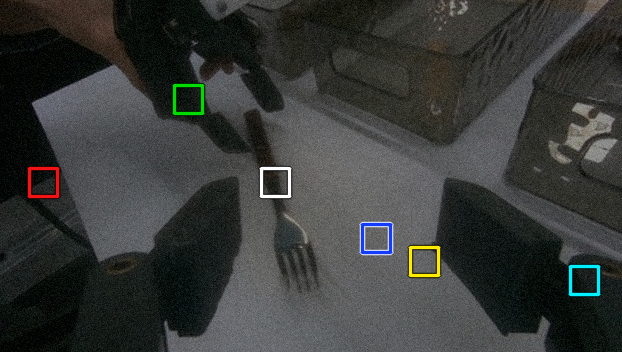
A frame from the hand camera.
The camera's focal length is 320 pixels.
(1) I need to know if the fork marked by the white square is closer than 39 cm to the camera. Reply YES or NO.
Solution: YES
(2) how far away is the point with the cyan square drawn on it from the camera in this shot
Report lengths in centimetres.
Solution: 5.9 cm, roughly.
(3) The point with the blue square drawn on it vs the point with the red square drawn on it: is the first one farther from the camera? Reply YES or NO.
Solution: NO
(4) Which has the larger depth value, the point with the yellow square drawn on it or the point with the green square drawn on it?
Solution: I'd go with the point with the green square drawn on it.
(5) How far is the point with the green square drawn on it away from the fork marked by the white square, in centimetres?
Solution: About 8.7 cm apart.
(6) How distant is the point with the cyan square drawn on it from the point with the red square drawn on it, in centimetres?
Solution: Looks like 174.1 cm.
